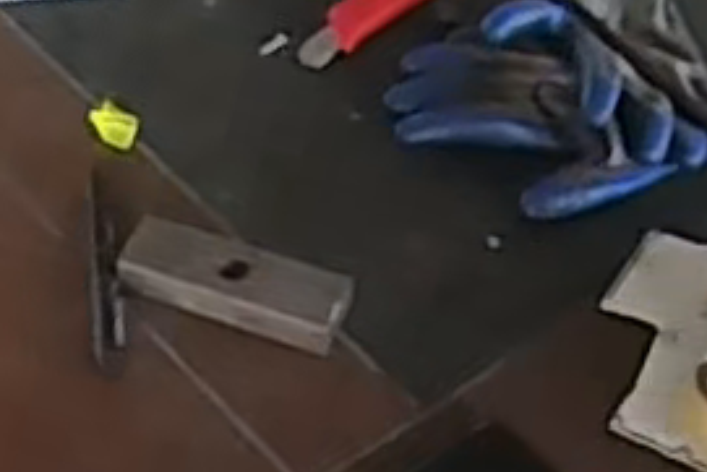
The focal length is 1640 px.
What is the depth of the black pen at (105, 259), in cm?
90.4
